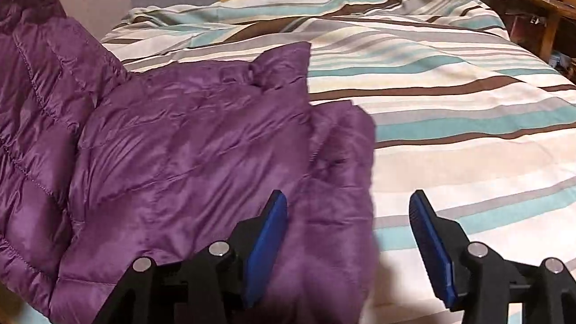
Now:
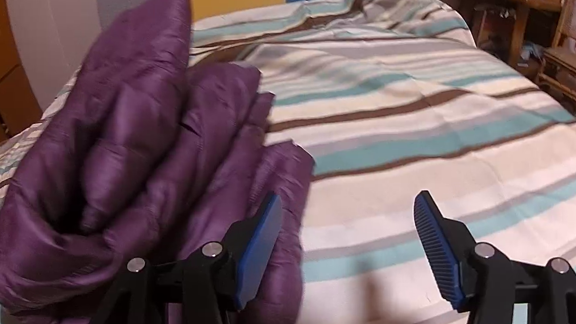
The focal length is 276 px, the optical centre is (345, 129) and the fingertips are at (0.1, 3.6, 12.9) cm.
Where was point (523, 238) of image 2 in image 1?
out of view
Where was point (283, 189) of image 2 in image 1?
[351, 143]
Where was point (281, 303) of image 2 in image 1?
[356, 266]
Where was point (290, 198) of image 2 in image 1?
[358, 153]
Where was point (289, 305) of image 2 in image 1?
[366, 268]
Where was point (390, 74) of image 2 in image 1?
[443, 56]
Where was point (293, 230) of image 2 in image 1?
[366, 186]
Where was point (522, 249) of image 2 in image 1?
out of view
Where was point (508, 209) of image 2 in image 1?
[563, 189]
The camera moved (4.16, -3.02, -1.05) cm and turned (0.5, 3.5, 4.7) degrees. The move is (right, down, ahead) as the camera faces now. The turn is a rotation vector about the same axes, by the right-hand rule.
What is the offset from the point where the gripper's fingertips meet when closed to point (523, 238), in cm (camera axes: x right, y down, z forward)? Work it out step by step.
Same point in image 1: out of view, so can't triangulate
Estimated depth ≈ 17.7 cm
Right of the camera ≈ 14.5 cm
Down from the camera ≈ 8.9 cm
From the fingertips = (right, down, depth) - fingertips = (14.5, 8.9, 17.7) - (0.1, 3.6, 12.9) = (14.4, 5.3, 4.8) cm
Is that point where the fingertips would close? no
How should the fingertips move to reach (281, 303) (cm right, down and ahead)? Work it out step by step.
Same point in image 1: (356, 266)
Lens distortion: too large to triangulate
Estimated depth ≈ 13.7 cm
Right of the camera ≈ -3.8 cm
Down from the camera ≈ 10.4 cm
From the fingertips = (right, down, depth) - fingertips = (-3.8, 10.4, 13.7) - (0.1, 3.6, 12.9) = (-3.9, 6.8, 0.8) cm
Is that point where the fingertips would close? no
